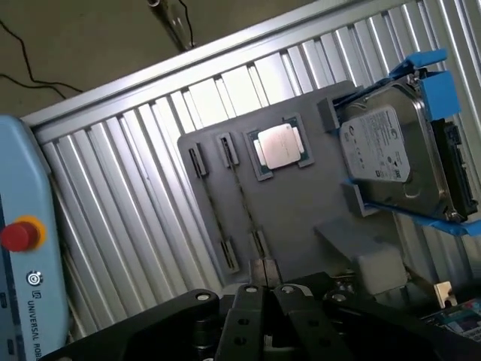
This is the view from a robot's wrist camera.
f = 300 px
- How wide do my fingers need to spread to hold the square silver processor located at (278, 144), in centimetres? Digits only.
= 4.8
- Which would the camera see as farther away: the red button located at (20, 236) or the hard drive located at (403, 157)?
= red button
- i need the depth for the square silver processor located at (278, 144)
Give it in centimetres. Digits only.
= 31.6
